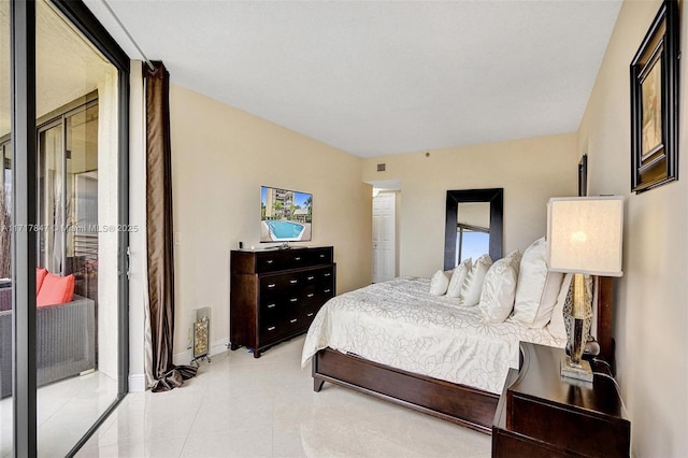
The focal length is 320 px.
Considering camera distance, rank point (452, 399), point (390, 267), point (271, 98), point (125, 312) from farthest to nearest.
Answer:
1. point (390, 267)
2. point (271, 98)
3. point (125, 312)
4. point (452, 399)

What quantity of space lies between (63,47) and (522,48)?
9.76ft

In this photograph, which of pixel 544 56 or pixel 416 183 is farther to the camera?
pixel 416 183

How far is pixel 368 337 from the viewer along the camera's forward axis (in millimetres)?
2432

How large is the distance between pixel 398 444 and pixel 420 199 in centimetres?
389

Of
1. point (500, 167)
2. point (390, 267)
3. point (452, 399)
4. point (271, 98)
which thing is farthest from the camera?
point (390, 267)

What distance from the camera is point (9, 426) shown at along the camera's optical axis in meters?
1.52

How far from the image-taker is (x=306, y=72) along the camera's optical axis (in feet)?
8.79

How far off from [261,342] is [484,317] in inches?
86.6

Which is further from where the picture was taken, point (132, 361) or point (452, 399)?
point (132, 361)

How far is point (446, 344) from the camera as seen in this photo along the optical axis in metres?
2.14

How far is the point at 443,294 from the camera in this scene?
3068 mm

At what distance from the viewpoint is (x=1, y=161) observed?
148cm

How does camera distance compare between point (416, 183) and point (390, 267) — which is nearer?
point (416, 183)

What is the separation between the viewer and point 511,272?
218cm

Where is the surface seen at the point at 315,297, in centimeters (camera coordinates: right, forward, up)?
(-36, 412, -87)

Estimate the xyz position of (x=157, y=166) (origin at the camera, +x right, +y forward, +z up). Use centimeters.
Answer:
(-152, 266, 51)

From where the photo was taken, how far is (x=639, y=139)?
1383mm

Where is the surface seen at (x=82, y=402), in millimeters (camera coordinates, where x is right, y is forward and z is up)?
(-1729, 2146, -1147)

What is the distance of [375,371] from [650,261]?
1760 millimetres

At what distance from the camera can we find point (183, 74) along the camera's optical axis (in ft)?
9.19

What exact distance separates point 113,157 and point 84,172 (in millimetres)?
341

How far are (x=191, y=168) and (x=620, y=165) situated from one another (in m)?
3.30
